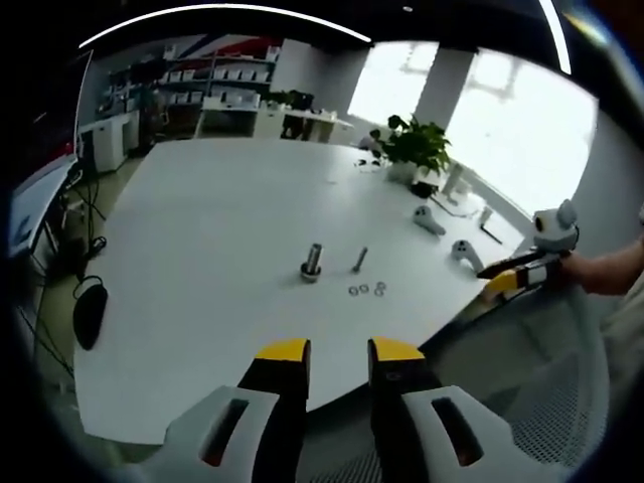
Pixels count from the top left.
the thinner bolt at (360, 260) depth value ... 398 mm
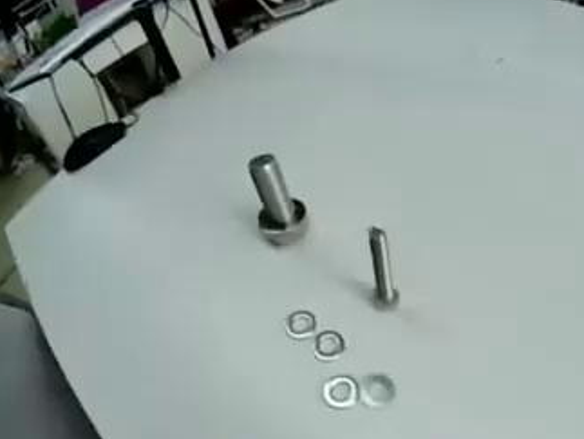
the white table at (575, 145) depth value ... 288 mm
